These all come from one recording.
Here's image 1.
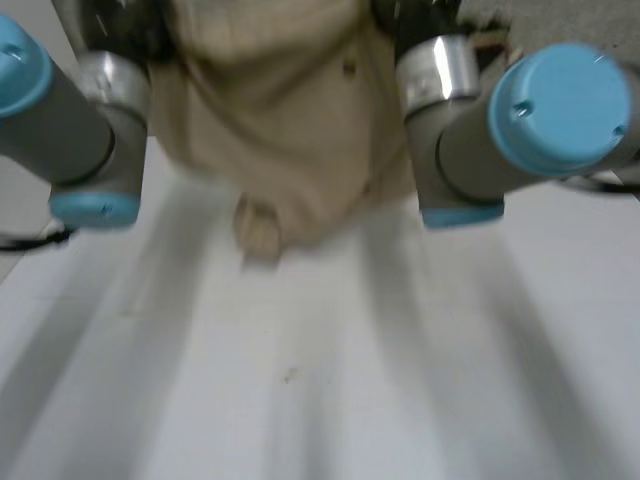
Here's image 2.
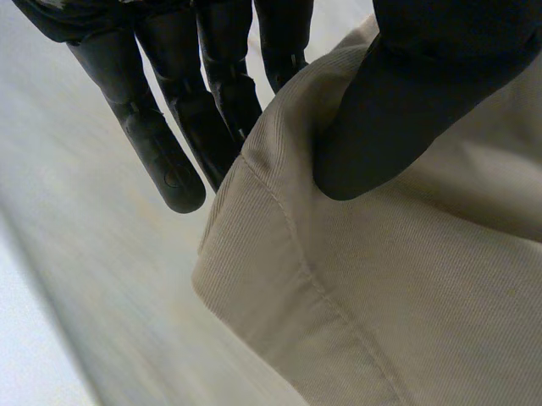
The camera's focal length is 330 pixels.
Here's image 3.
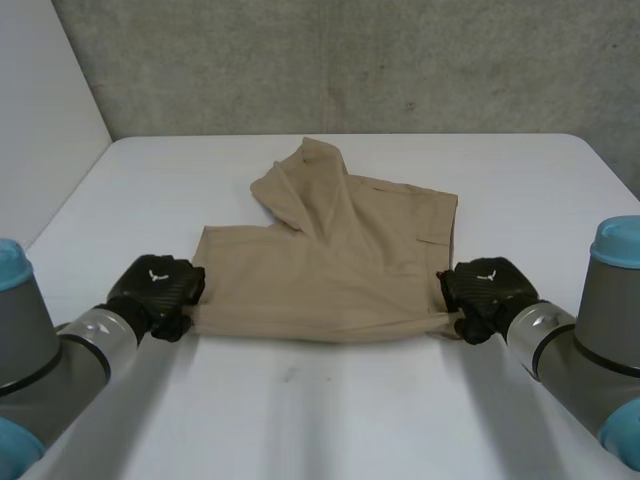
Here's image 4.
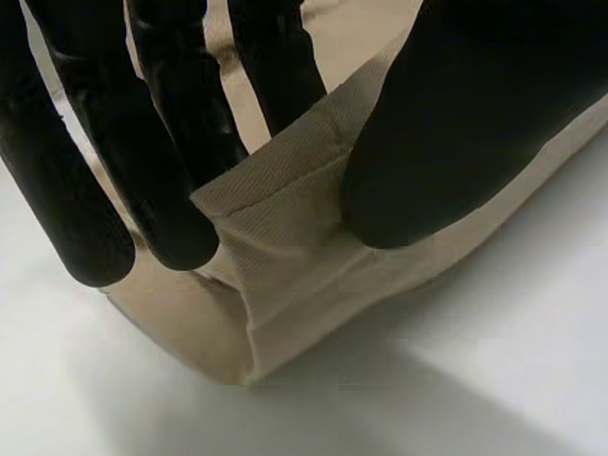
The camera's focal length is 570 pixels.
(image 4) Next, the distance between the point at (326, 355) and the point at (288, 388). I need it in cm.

The point at (326, 355) and the point at (288, 388) are 1.7 centimeters apart.

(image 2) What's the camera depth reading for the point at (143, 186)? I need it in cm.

From the lens, the point at (143, 186) is about 60.3 centimeters away.

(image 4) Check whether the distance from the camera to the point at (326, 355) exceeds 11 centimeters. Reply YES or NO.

YES

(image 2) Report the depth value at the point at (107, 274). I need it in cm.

The distance between the camera and the point at (107, 274) comes out to 57.3 centimeters.

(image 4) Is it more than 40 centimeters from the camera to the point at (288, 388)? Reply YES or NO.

NO

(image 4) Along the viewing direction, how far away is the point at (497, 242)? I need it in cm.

The estimated depth of the point at (497, 242) from the camera is 20.7 centimeters.

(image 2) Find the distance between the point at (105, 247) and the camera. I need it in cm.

The distance between the camera and the point at (105, 247) comes out to 58.6 centimeters.

